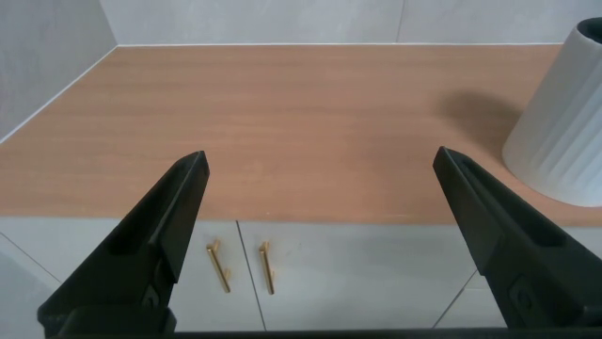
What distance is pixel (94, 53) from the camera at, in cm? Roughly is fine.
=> 78 cm.
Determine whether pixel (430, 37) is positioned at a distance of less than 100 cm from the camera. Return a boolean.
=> True
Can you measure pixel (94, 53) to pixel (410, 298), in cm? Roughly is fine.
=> 98 cm.
